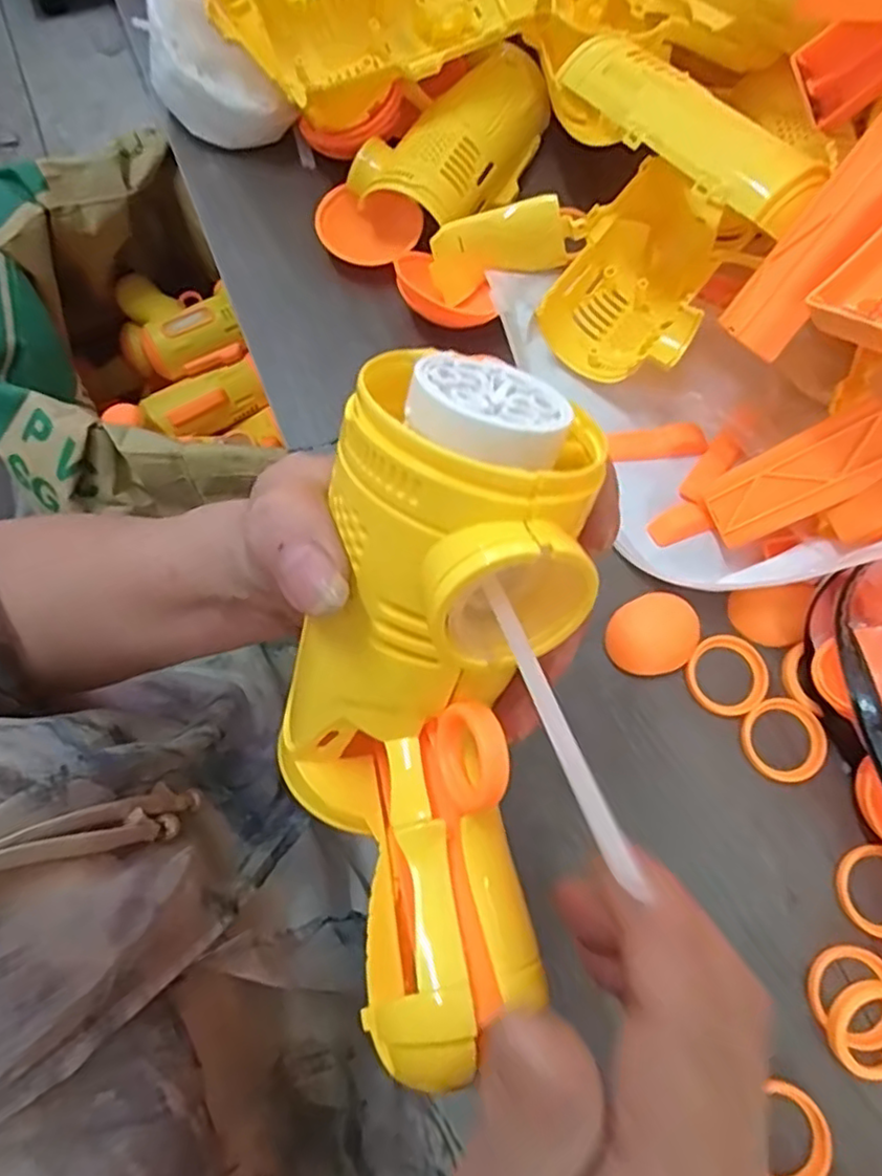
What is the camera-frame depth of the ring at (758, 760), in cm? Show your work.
Edges: (740, 739), (827, 739)
True span parallel to the image plane ≈ 3.8 cm
Span in pixels = 827 - 740 = 87 px
Focal length ≈ 680 px
Distance = focal length × true span / span in pixels = 680 × 3.8 / 87 = 29.7 cm
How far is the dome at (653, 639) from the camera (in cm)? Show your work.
Edges: (604, 635), (701, 635)
True span parallel to the image plane ≈ 4.4 cm
Span in pixels = 701 - 604 = 97 px
Distance = focal length × true span / span in pixels = 680 × 4.4 / 97 = 30.8 cm
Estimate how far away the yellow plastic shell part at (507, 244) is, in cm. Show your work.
Edges: (431, 273), (583, 216)
True span parallel to the image plane ≈ 8.0 cm
Span in pixels = √((583 - 431)² + (273 - 216)²) = 162 px
Distance = focal length × true span / span in pixels = 680 × 8.0 / 162 = 33.6 cm
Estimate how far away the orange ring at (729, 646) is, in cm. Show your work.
Edges: (684, 676), (769, 676)
True span parallel to the image plane ≈ 3.8 cm
Span in pixels = 769 - 684 = 85 px
Distance = focal length × true span / span in pixels = 680 × 3.8 / 85 = 30.4 cm
